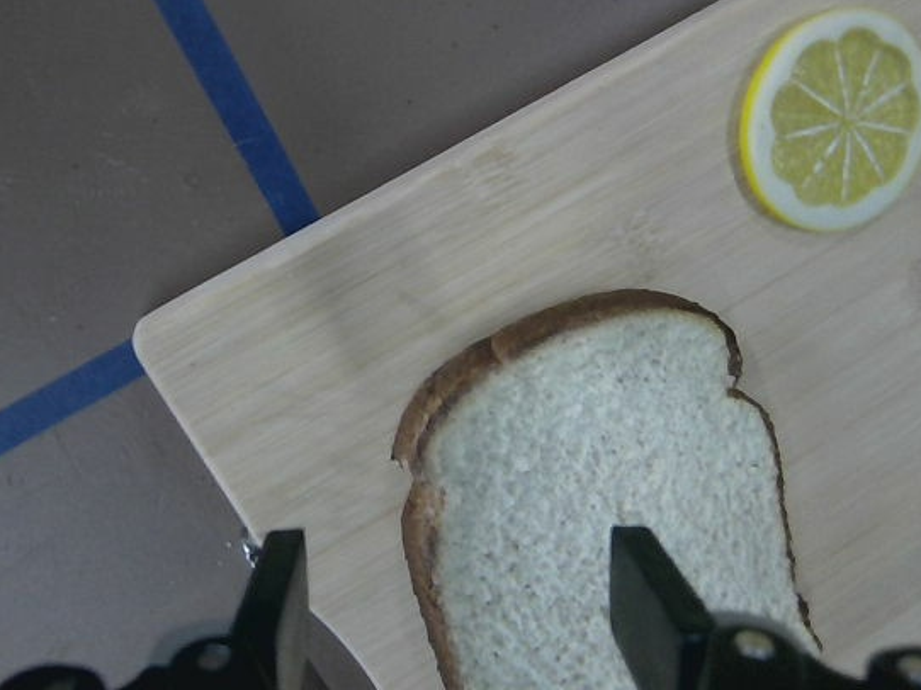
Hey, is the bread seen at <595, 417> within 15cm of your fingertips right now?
Yes
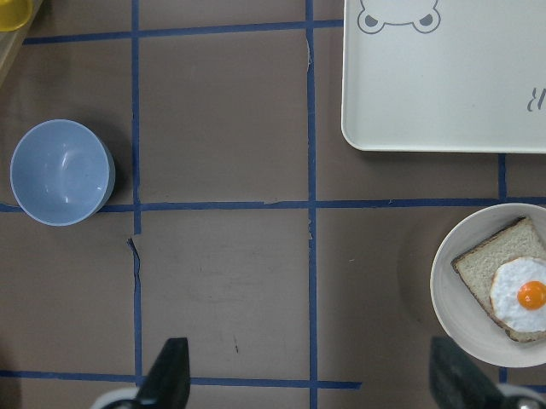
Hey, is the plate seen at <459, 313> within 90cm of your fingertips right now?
Yes
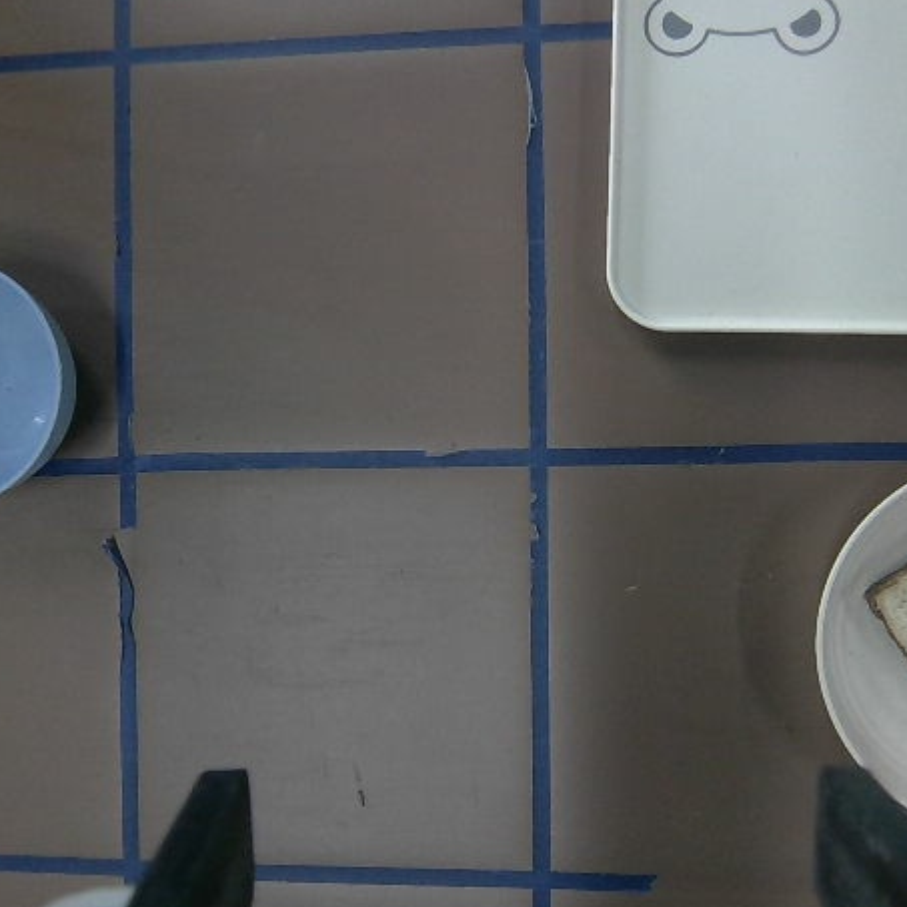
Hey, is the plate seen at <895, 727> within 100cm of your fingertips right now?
Yes
